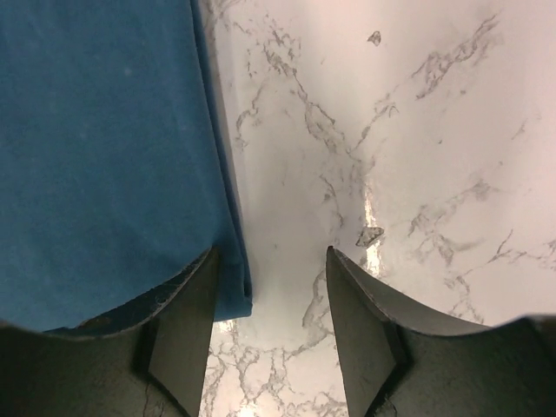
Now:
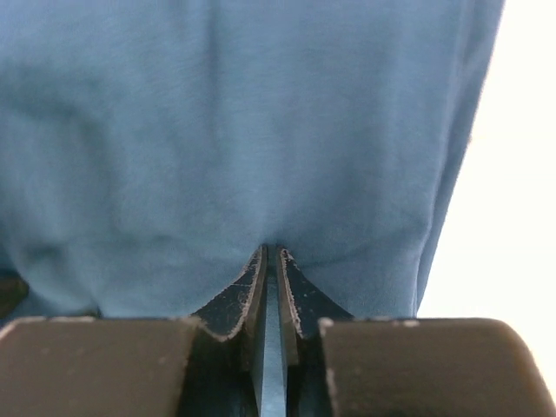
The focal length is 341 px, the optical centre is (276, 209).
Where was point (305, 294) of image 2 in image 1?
on the gripper
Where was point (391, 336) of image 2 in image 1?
on the gripper
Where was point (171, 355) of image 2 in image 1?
on the gripper
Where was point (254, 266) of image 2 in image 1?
on the gripper
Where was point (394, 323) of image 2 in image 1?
on the gripper
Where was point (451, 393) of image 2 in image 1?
on the gripper
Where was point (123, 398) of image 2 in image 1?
on the gripper
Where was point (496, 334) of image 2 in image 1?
on the gripper
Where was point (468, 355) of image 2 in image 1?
on the gripper
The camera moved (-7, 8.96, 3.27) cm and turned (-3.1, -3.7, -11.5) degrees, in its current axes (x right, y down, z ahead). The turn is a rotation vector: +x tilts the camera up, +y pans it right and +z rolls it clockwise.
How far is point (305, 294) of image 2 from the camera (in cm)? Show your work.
In image 1: it moves with the camera, so can't triangulate
Depth by eye ≈ 9.4 cm
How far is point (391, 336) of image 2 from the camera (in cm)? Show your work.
In image 1: it moves with the camera, so can't triangulate
Depth by eye ≈ 3.3 cm
